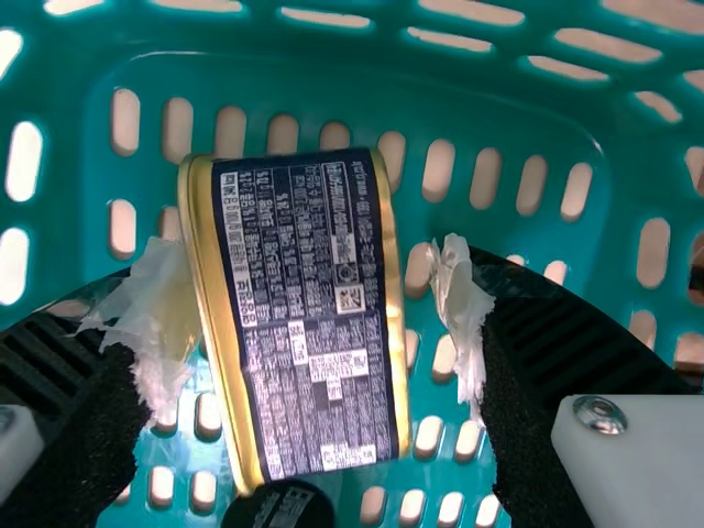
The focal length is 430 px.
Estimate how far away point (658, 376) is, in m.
0.08
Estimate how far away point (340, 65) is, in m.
0.14
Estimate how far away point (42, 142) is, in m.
0.13
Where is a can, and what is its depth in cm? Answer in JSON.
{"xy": [312, 353], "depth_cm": 10.7}
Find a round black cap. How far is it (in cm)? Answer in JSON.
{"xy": [281, 506], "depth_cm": 14.9}
